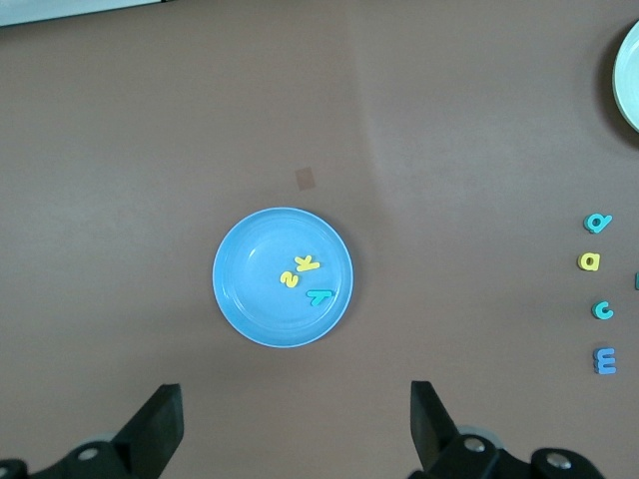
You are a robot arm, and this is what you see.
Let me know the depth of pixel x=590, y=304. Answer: Approx. 545 mm
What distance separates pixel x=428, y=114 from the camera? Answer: Approx. 546 mm
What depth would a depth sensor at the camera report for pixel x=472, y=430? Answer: Approx. 546 mm
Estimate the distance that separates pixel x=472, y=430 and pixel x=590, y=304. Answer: Approx. 245 mm
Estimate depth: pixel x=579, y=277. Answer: Approx. 544 mm
